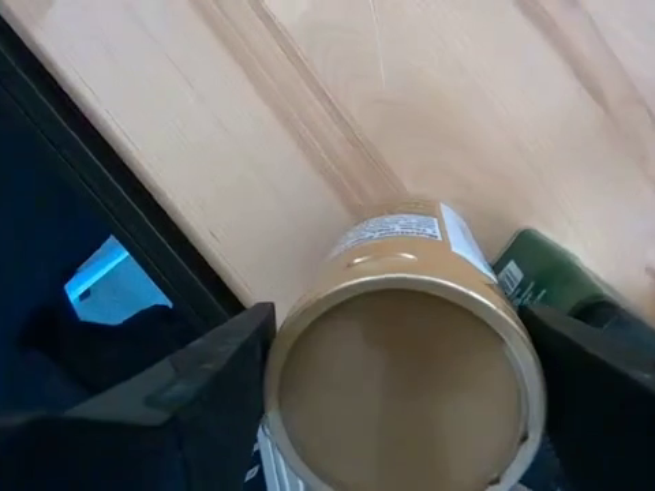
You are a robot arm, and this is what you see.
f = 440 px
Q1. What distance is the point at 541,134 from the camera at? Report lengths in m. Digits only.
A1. 0.168

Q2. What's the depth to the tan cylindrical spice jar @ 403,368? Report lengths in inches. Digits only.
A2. 3.4

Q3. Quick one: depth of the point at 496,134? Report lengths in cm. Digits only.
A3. 17.2

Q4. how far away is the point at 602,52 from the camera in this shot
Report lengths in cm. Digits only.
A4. 15.5

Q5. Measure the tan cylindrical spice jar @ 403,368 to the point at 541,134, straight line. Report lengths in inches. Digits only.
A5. 5.0

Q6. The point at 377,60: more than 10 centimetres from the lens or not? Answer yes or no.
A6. Yes

